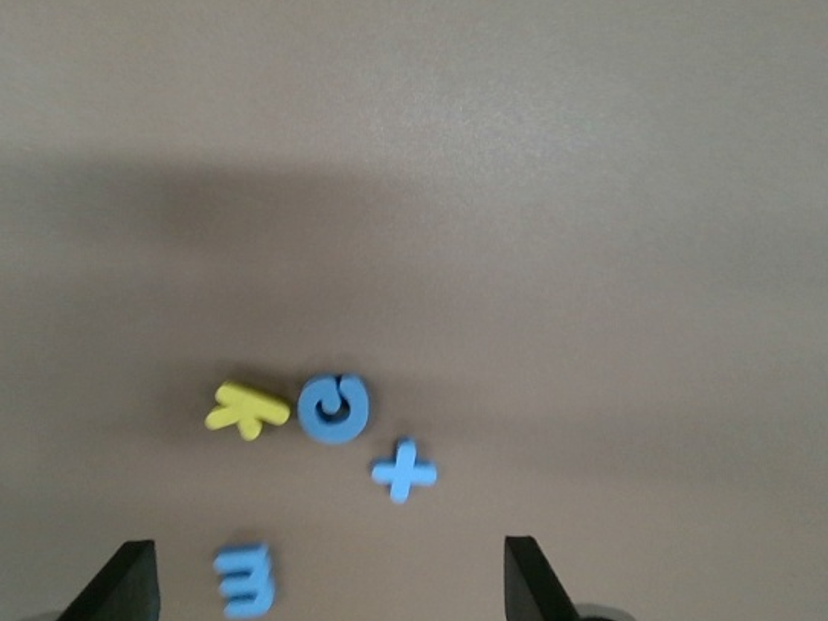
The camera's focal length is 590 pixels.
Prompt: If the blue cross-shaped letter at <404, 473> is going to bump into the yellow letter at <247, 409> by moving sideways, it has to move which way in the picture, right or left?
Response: left

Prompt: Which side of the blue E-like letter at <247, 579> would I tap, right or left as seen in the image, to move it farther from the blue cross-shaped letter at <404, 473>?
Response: right

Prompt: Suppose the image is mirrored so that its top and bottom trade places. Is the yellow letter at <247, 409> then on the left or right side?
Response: left

